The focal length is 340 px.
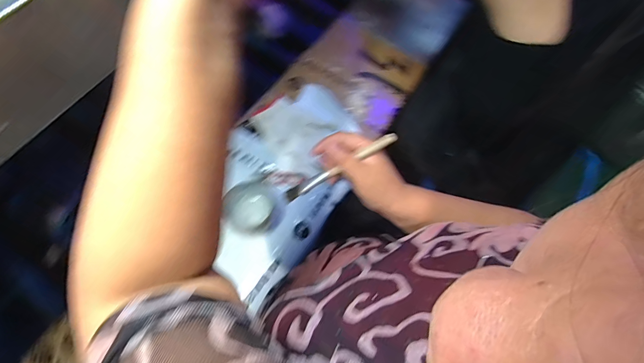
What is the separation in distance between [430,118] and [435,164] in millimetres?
111

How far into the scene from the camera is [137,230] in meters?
0.211

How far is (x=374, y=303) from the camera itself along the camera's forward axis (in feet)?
0.832

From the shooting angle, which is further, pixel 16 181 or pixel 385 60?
pixel 385 60

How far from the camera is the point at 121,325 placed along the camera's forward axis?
0.204 m

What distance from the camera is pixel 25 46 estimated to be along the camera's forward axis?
259 millimetres

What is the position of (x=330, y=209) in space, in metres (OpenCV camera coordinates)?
(0.016, 0.053, 0.648)

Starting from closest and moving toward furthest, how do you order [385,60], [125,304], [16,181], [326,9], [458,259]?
[125,304], [458,259], [16,181], [385,60], [326,9]

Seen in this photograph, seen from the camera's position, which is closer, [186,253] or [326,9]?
[186,253]

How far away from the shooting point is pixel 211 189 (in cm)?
24.0

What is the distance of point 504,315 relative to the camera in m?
0.070

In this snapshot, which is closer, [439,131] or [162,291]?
[162,291]

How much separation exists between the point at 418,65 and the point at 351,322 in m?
0.724

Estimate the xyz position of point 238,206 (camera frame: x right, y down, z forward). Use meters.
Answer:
(-0.145, 0.042, 0.596)

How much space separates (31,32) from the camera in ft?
0.846

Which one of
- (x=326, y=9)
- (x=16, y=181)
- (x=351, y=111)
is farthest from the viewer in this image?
(x=326, y=9)

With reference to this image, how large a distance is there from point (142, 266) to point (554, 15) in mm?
671

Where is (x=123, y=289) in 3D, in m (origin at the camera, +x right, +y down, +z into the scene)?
(-0.122, 0.066, 0.212)

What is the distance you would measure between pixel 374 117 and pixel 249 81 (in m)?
0.319

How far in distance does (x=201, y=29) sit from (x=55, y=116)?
6.91 inches

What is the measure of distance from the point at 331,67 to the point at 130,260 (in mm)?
652

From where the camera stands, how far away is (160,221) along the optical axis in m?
0.215

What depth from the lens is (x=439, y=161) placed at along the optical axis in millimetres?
826
